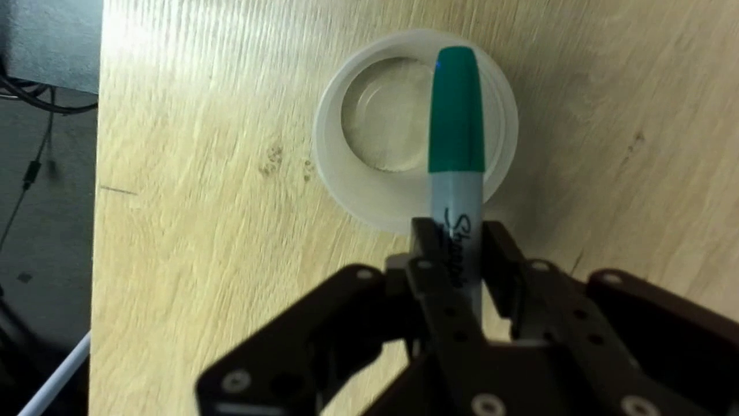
The spot at (300, 23) appears at a camera distance of 11.0 inches.
The spot at (710, 264) lies at roughly 14.1 inches from the camera.
The spot at (645, 56) is at a depth of 11.9 inches.
The picture puts the spot at (133, 102) at a depth of 11.4 inches.
The z-distance from the camera to the spot at (576, 121) is 12.4 inches.
The direct distance between the spot at (710, 264) and the spot at (133, 102) works out to 18.5 inches.
The spot at (300, 23) and the spot at (225, 228) sit about 6.3 inches from each other.
